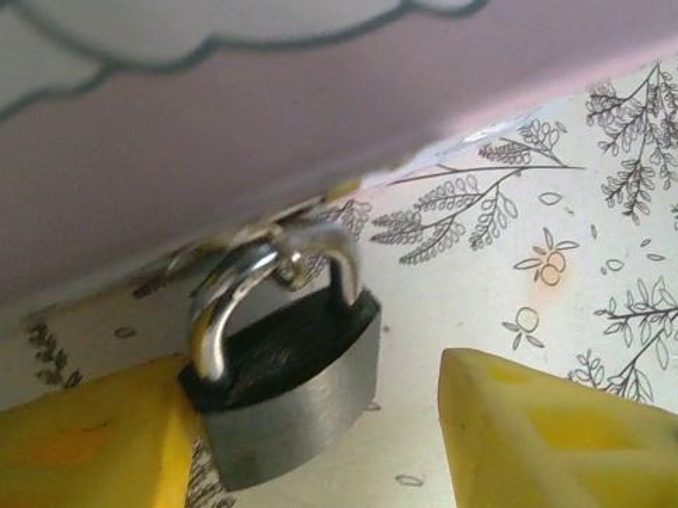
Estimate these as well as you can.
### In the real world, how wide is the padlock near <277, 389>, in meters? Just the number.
0.034

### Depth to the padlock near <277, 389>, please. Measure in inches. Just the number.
3.2

